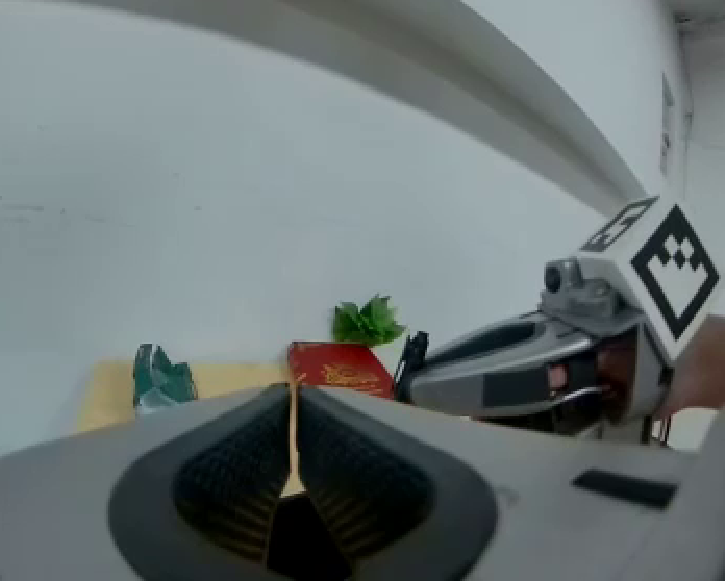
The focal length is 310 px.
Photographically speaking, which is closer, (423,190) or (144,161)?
(144,161)

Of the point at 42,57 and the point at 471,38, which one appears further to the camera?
the point at 471,38

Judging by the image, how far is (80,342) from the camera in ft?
1.416

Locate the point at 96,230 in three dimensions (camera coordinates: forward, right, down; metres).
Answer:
(0.389, -0.427, -0.084)

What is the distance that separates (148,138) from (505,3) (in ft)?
2.427

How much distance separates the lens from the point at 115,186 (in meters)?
0.382

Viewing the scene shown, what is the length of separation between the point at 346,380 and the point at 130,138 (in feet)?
1.855

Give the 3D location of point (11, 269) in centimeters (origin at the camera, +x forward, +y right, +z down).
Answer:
(32.6, -57.5, -0.5)

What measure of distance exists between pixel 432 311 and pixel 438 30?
674 mm

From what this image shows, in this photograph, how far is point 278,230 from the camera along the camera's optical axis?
560mm

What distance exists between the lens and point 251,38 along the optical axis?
0.402 m

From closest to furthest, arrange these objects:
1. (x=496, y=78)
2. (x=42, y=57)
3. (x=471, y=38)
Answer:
1. (x=42, y=57)
2. (x=471, y=38)
3. (x=496, y=78)

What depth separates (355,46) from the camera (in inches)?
19.76

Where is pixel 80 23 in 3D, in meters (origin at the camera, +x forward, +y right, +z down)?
(0.247, -0.423, -0.404)

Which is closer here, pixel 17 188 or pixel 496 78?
pixel 17 188

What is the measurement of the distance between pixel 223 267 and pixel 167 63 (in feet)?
1.218

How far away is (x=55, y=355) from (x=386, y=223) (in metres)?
0.723

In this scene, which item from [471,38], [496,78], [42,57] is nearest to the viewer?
[42,57]

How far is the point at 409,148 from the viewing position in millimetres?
651

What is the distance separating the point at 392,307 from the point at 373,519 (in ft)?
2.322

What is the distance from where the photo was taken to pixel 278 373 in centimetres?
62.1

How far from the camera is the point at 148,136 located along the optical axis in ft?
1.251

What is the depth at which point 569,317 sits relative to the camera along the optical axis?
190mm
